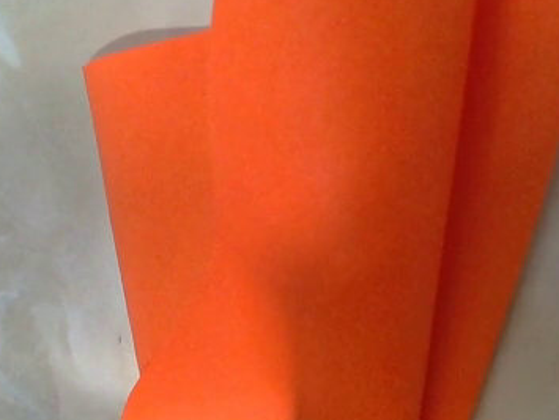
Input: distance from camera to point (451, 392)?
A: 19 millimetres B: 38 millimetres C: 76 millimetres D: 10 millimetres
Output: C
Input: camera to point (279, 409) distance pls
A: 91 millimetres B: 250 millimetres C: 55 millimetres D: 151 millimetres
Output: A
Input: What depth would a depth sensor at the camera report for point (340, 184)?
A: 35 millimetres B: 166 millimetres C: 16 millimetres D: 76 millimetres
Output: D
